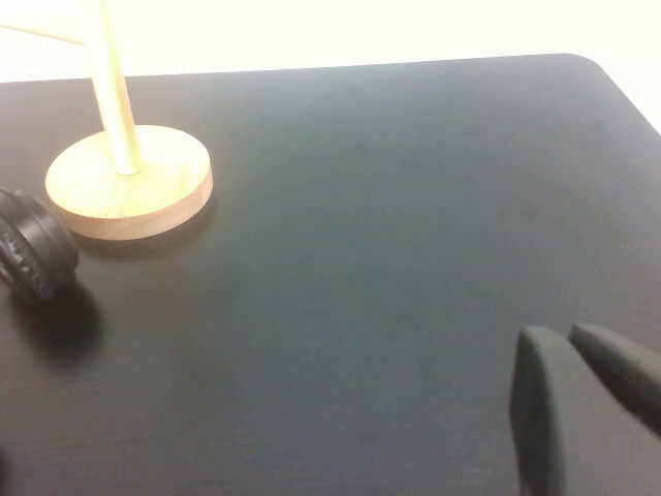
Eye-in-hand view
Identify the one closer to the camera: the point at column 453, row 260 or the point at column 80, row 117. the point at column 453, row 260
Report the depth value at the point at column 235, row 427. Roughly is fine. 33 centimetres
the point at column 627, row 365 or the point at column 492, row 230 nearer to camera the point at column 627, row 365
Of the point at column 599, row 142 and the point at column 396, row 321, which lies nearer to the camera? the point at column 396, row 321
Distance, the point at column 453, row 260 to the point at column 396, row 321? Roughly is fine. 7 centimetres
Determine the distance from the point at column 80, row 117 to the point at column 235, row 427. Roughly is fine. 36 centimetres
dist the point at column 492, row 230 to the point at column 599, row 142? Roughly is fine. 16 centimetres
